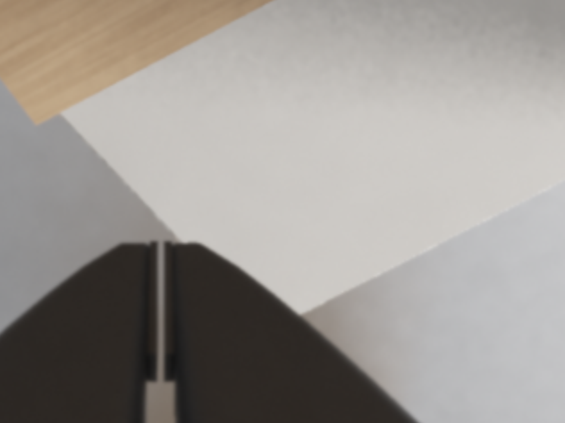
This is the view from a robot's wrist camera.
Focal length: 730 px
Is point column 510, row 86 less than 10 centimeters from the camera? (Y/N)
N

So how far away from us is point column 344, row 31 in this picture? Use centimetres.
approx. 23.3 centimeters

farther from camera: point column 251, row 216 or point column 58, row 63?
point column 251, row 216

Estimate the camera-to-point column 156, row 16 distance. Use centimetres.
approx. 22.3 centimeters

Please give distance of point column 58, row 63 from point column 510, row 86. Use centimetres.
approx. 14.9 centimeters

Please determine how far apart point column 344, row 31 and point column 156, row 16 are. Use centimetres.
approx. 6.0 centimeters

